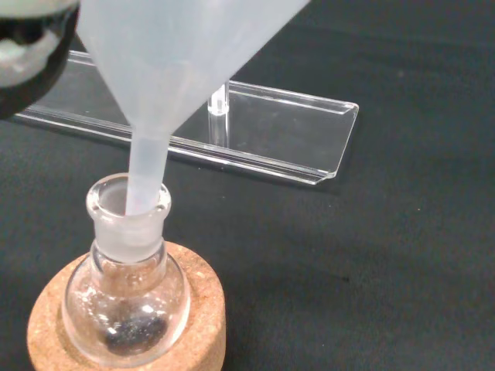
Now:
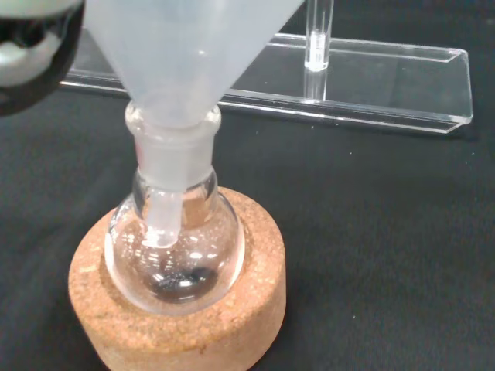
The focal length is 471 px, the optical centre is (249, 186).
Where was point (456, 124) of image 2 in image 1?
[322, 177]
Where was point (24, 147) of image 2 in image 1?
out of view
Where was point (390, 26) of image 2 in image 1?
[306, 73]
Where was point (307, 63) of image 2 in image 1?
[209, 108]
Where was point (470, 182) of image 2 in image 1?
[318, 233]
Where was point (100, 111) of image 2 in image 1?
[10, 139]
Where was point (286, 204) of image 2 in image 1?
hidden
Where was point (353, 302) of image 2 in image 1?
hidden
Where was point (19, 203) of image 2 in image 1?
out of view
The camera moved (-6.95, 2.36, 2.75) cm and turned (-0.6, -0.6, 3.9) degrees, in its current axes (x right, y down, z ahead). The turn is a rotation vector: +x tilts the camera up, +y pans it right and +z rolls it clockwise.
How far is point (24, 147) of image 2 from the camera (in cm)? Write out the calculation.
In image 1: out of view, so can't triangulate
Depth ≈ 28.1 cm
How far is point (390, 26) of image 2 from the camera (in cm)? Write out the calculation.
In image 1: (306, 73)
Lens distortion: small
With the camera's turn undone = (306, 73) rotated by (0.6, 0.6, -3.9) degrees = (303, 64)
Disparity in x = 303 - 390 = -87 px
Pixels from centre = 303 - 249 = 54 px
Depth = (focal length × move right - pixels from centre × move ahead) / disparity = (471 × (-6.95) - 54 × 2.75) / (-87) = (-3273.45 - 148.5) / (-87) = -3421.95 / (-87) = 39.3 cm
